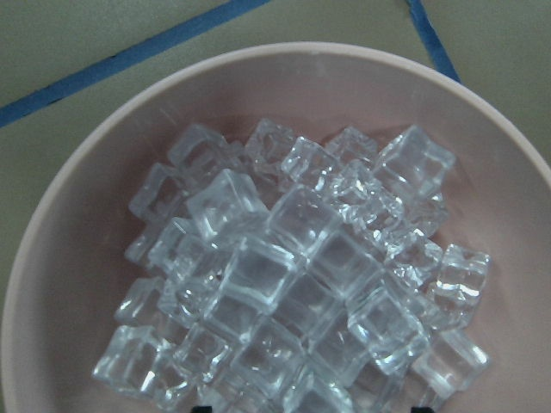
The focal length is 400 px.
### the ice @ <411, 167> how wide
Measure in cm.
The ice @ <411, 167>: about 2.9 cm.

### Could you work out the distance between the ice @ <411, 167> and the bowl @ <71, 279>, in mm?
I'd say 145 mm.

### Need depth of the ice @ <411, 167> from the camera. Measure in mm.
It's about 172 mm away.

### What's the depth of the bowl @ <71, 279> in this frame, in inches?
I'd say 5.9 in.

